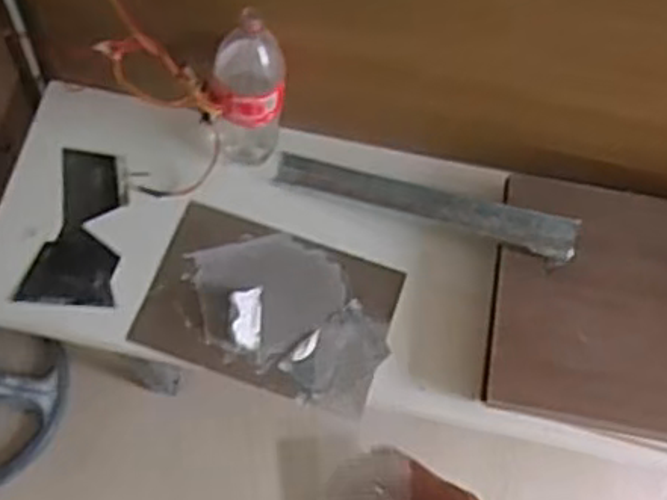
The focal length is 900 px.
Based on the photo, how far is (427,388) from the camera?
4.046ft

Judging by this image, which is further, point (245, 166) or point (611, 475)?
point (611, 475)

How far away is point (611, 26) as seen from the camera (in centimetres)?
135.0

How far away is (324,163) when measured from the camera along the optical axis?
136.9 cm

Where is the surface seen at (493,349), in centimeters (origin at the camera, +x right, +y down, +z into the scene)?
(21.7, 13.6, 123.6)

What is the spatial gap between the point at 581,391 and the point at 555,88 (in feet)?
1.639

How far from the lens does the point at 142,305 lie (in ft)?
4.095

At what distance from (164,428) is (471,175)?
2.973 feet

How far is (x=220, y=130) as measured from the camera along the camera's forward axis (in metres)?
1.331

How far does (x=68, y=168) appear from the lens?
4.302ft

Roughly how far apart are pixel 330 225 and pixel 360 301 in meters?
0.128

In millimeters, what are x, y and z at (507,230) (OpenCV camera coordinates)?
(245, -27, 1294)

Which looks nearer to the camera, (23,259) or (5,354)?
(23,259)

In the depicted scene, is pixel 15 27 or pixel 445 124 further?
pixel 445 124

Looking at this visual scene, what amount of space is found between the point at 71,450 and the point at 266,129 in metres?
0.947

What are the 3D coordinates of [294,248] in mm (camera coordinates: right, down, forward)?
(-59, -2, 1324)

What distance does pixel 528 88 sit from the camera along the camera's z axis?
145.7 cm

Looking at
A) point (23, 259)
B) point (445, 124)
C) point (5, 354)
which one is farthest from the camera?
point (5, 354)

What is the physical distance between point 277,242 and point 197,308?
6.28 inches

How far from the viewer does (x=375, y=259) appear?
131.9 centimetres

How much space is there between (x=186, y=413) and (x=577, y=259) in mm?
937

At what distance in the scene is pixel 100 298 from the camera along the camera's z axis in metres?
1.248

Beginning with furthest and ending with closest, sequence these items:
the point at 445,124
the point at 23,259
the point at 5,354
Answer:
the point at 5,354, the point at 445,124, the point at 23,259
